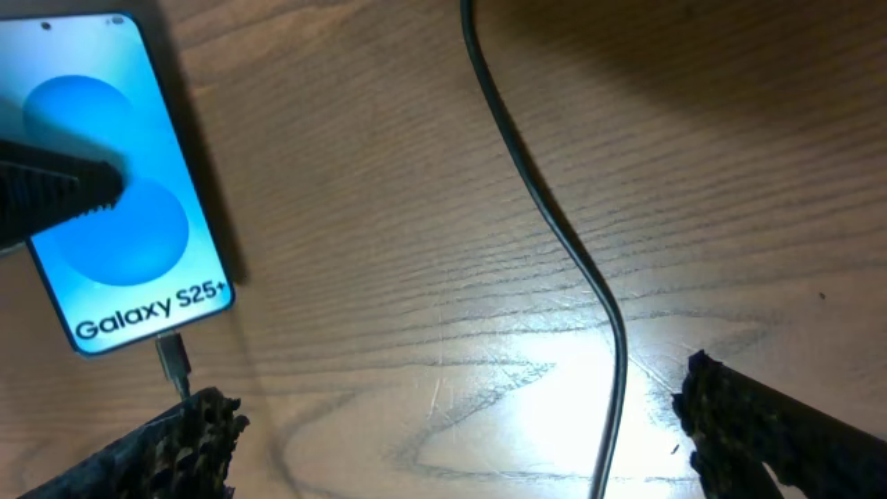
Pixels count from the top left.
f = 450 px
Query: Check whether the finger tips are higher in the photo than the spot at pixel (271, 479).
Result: yes
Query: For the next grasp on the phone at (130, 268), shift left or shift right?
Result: left
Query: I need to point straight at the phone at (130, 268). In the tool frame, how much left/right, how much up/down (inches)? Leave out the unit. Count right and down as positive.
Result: -6.1, 1.2
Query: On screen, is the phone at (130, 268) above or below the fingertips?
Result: above
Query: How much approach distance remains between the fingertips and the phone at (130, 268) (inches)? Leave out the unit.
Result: 5.0
